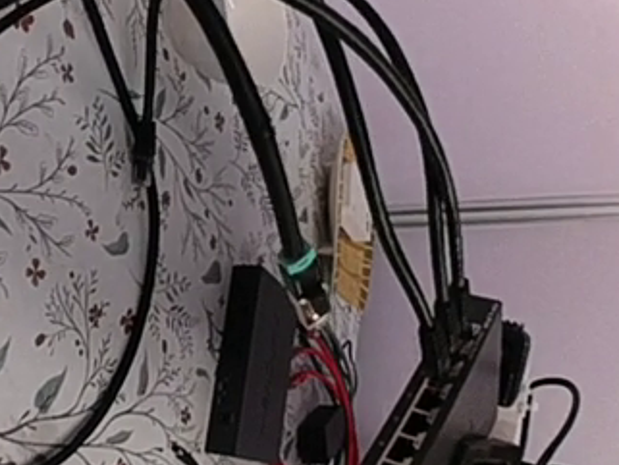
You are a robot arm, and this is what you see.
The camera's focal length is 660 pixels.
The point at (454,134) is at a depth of 89.9 cm.
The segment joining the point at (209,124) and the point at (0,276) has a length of 25.6 cm.
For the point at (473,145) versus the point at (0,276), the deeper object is the point at (473,145).
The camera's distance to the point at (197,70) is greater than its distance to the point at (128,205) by 9.1 cm.
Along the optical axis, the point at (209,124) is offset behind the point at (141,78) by 9.5 cm.
